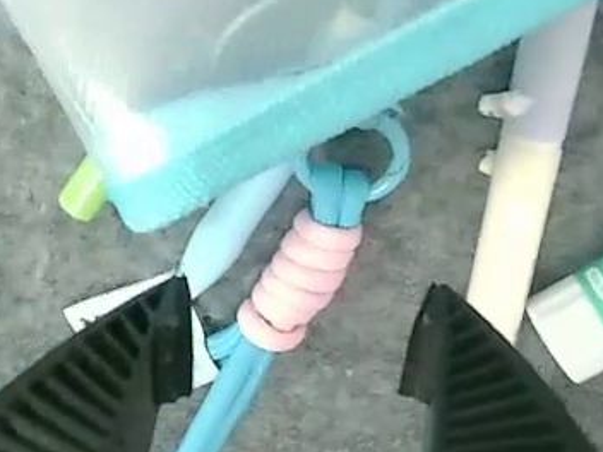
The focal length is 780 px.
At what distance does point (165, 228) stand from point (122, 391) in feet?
0.255

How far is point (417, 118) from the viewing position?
164 mm

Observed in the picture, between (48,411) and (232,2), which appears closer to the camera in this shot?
(48,411)

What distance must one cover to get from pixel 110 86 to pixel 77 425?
0.277 ft

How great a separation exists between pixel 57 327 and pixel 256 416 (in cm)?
5.5

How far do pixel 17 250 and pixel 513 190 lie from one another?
11.2 cm

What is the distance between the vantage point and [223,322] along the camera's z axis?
0.616ft

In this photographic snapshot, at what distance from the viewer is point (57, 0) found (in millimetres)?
154

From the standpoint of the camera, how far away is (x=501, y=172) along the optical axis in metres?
0.163

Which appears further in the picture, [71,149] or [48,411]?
[71,149]

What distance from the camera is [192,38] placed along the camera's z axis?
156 mm

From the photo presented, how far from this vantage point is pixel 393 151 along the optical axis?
16.7cm

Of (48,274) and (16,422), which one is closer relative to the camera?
(16,422)

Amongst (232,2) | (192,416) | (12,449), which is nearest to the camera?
(12,449)

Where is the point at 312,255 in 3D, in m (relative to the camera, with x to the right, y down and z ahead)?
(0.002, 0.006, 0.171)

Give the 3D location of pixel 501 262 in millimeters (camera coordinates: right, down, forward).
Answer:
(41, 8, 169)

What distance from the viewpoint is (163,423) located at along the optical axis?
7.95 inches

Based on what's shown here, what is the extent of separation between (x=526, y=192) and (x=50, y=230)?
105 millimetres

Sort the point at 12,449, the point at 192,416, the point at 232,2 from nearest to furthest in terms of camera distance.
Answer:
the point at 12,449
the point at 232,2
the point at 192,416

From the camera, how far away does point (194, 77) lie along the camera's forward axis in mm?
159

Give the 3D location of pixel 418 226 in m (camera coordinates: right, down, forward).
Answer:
(0.026, 0.000, 0.174)

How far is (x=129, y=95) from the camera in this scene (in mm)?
160

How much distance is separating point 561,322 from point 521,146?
0.043 meters
